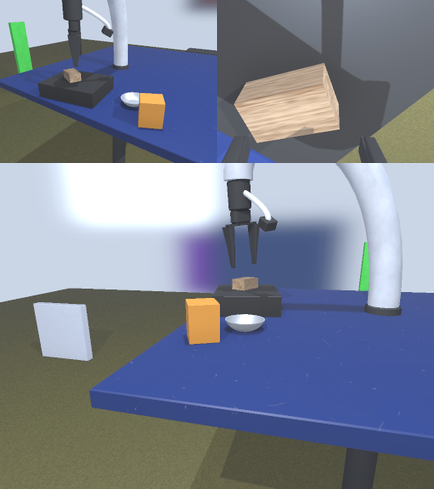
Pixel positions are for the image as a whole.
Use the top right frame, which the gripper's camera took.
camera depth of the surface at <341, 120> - 225 mm
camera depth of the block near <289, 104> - 177 mm
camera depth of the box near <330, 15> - 169 mm
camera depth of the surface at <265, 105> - 179 mm
